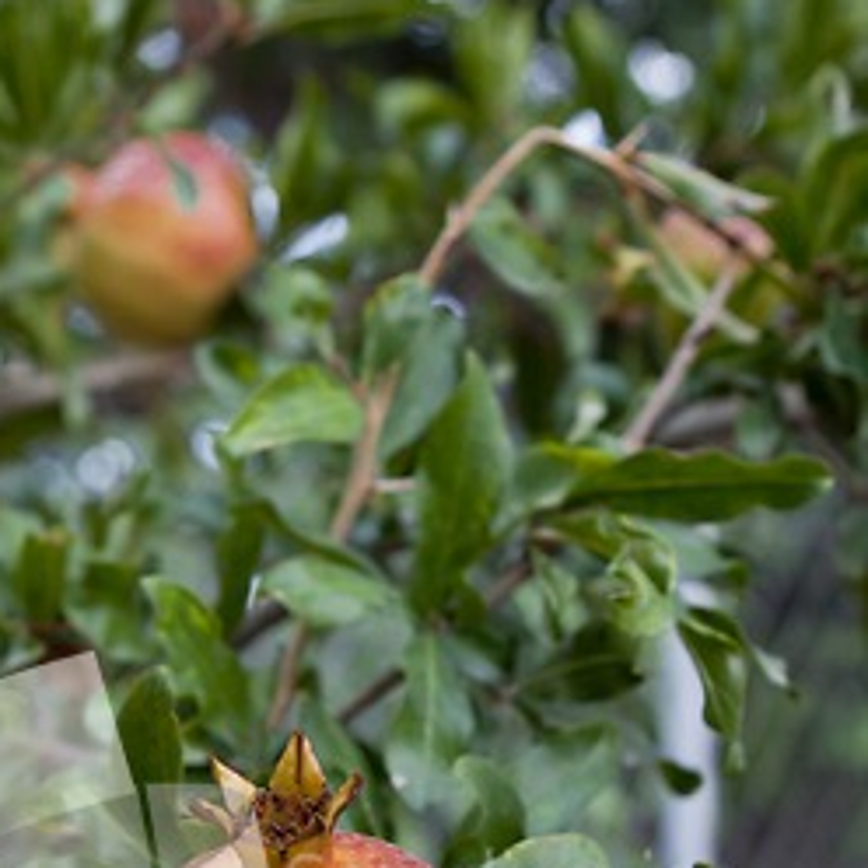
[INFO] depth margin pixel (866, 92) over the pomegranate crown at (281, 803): 50 centimetres
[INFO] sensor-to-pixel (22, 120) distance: 103 centimetres
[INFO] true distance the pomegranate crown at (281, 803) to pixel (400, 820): 17 centimetres
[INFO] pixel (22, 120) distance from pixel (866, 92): 31 centimetres
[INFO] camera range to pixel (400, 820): 72 centimetres
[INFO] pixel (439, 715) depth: 73 centimetres
